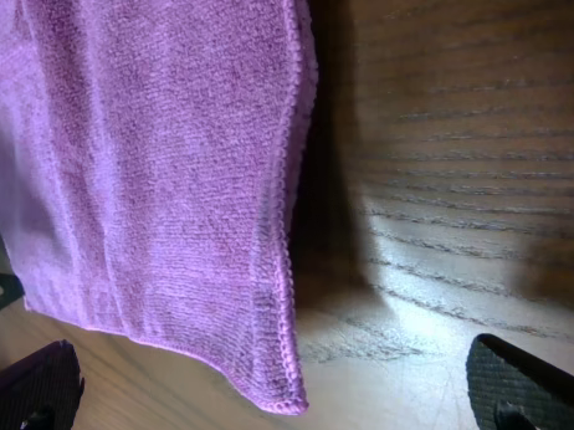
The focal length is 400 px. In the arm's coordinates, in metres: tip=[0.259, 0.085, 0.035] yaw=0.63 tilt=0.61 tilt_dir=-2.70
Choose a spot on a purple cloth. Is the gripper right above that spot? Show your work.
Purple cloth: at (134, 101)
Where the gripper would land: (350, 288)
Gap right in the picture ≈ -0.097 m
Gap up in the picture ≈ 0.057 m
Picture right, in the arm's axes = (cos(yaw), sin(yaw)) = (cos(0.63), sin(0.63)) = (0.808, 0.589)
Picture up, in the arm's axes = (-sin(yaw), cos(yaw)) = (-0.589, 0.808)
Move = gap right · picture right + gap up · picture up = -0.097 · (0.808, 0.589) + 0.057 · (-0.589, 0.808) = (-0.112, -0.011) m
Target = tip + move = (0.259, 0.085) + (-0.112, -0.011) = (0.147, 0.074) m
Distance to move = √((-0.112)² + (-0.011)²) = 0.113 m
Lined up (within 0.02 m)? 0.113 ≥ 0.02, so no
